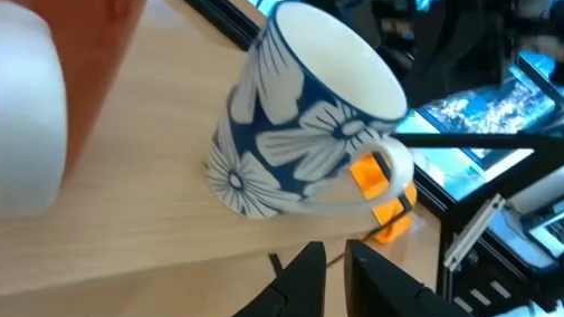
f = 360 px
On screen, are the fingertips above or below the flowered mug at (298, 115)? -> below
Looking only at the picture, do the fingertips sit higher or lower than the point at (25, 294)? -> higher
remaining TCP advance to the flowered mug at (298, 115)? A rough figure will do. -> 7 cm
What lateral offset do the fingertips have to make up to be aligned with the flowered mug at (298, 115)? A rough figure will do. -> left: 1 cm
